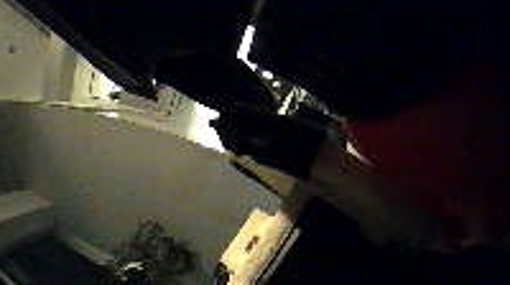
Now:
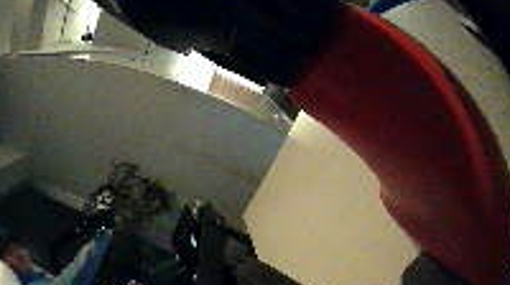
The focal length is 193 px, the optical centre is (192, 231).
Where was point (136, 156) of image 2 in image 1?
[161, 215]
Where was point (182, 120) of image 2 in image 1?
[207, 182]
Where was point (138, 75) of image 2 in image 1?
[163, 135]
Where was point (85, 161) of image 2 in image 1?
[109, 216]
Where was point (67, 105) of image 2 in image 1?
[95, 160]
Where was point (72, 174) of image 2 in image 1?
[96, 227]
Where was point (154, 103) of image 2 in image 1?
[180, 164]
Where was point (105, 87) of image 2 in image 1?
[133, 146]
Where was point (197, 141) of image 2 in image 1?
[222, 202]
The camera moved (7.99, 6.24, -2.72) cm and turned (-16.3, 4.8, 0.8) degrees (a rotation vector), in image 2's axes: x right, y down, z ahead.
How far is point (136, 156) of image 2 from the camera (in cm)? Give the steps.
Same point in image 1: (161, 215)
Lens distortion: small
Without the rotation = (161, 215) rotated by (16.3, -4.8, -0.8) degrees = (141, 156)
Shift in x = 141 - 136 = 5 px, too small to triangulate
Estimated depth ≈ 188.5 cm
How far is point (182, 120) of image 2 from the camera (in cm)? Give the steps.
Same point in image 1: (207, 182)
Lens distortion: too large to triangulate
Estimated depth ≈ 159.7 cm
